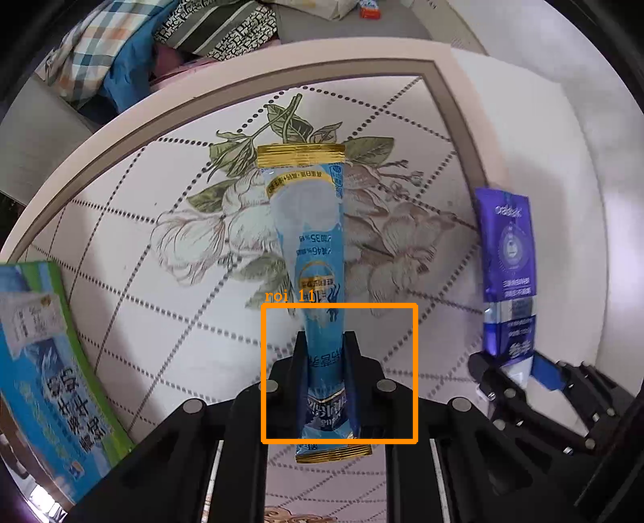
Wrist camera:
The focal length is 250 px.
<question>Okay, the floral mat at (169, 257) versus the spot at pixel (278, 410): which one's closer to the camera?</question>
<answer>spot at pixel (278, 410)</answer>
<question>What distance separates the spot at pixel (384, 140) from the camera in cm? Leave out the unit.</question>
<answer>15.5</answer>
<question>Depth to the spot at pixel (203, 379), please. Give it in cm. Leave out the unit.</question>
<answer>15.6</answer>
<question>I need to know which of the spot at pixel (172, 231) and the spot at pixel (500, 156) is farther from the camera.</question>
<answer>spot at pixel (500, 156)</answer>
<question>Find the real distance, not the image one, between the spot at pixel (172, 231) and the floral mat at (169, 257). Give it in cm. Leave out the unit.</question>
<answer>1.8</answer>
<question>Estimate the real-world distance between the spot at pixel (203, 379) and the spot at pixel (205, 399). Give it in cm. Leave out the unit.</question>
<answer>1.8</answer>
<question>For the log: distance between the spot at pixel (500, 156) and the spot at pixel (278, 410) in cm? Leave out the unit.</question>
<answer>25.4</answer>
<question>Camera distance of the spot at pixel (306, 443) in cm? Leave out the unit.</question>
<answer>10.4</answer>
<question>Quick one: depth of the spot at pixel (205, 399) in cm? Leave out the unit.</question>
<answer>15.8</answer>
